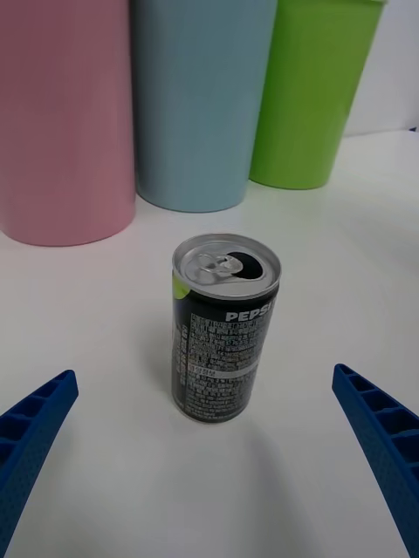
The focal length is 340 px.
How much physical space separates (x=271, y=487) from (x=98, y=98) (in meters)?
0.308

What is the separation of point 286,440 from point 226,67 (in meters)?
0.326

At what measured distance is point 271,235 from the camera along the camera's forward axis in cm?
38.9

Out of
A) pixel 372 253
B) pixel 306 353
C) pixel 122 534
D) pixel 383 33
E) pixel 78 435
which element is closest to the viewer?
pixel 122 534

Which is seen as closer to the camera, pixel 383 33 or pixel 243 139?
pixel 243 139

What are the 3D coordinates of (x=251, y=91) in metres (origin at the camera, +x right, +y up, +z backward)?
(0.046, 0.199, -0.359)

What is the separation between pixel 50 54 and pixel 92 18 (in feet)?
0.137

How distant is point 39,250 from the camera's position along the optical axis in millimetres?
338

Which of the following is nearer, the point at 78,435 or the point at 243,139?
the point at 78,435

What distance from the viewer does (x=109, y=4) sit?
0.256m

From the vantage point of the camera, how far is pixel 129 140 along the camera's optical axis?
0.344 metres

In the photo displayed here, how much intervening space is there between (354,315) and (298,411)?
0.113 meters

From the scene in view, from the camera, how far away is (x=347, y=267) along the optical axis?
347 mm

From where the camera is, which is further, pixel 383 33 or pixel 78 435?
pixel 383 33

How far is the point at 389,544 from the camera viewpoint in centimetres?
16.5

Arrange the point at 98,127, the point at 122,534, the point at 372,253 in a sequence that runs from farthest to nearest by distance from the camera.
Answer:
the point at 372,253 > the point at 98,127 > the point at 122,534

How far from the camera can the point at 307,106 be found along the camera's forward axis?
0.428m

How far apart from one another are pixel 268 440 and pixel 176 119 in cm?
31.0

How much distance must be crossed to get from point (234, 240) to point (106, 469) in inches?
5.51

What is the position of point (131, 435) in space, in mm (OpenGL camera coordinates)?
(-44, -90, -197)

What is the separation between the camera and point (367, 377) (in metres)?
0.241

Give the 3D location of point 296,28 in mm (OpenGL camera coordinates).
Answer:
(99, 284, -382)

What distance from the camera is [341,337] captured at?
0.269 m
